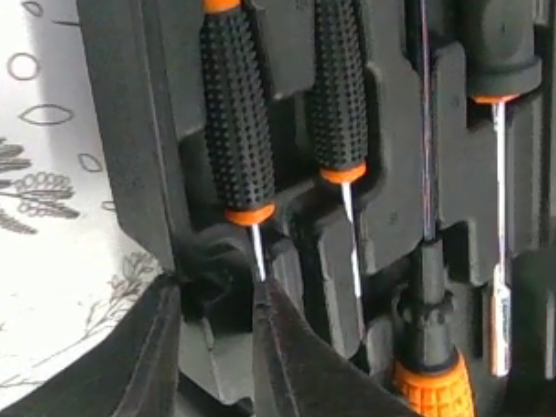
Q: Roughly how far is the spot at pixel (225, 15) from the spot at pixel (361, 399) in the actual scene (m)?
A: 0.079
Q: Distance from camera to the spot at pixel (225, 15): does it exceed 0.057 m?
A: Yes.
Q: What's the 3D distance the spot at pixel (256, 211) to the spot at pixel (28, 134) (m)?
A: 0.050
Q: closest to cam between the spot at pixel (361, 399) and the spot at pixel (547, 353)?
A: spot at pixel (361, 399)
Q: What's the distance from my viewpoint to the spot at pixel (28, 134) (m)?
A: 0.145
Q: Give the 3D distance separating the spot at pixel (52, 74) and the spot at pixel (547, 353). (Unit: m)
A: 0.196
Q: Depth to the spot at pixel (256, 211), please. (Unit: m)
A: 0.149
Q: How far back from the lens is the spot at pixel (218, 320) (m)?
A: 0.147
